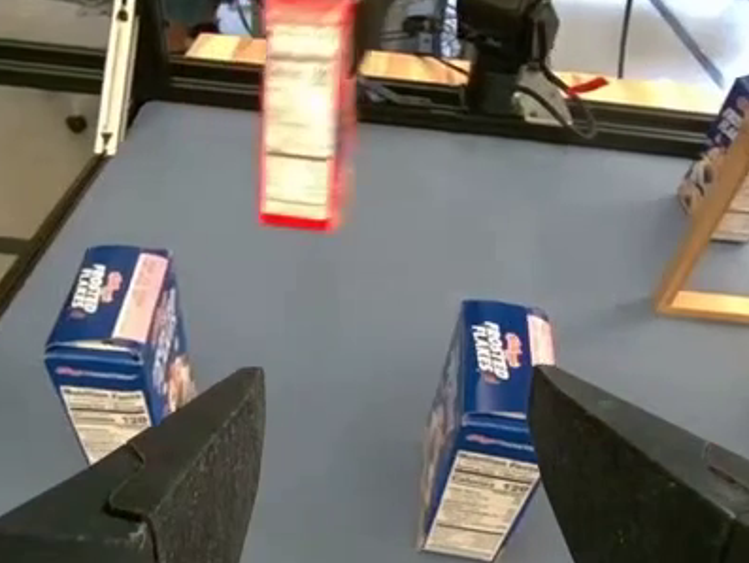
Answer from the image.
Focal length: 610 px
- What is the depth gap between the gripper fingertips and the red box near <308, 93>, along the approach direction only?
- 23.1 centimetres
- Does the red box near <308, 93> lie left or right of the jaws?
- left
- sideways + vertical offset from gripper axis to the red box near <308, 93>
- 3.3 centimetres to the left, 4.1 centimetres up
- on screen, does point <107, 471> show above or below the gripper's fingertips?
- below
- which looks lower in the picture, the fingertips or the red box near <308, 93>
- the fingertips
